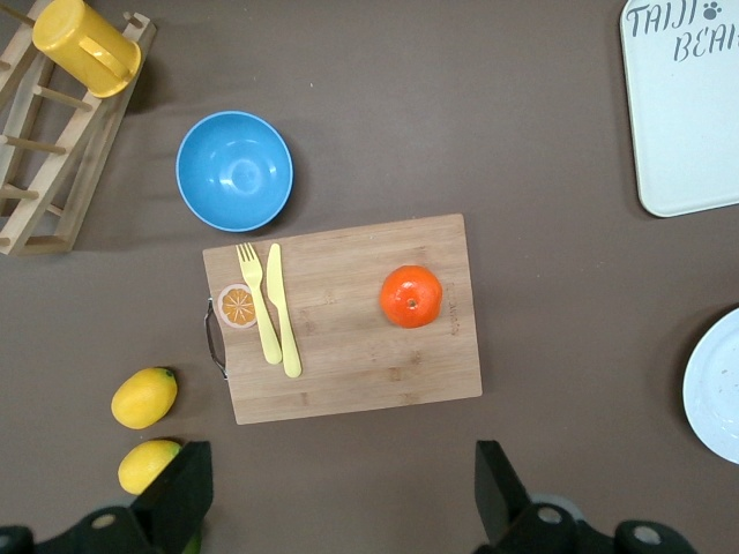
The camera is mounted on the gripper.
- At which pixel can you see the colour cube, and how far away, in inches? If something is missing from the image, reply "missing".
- missing
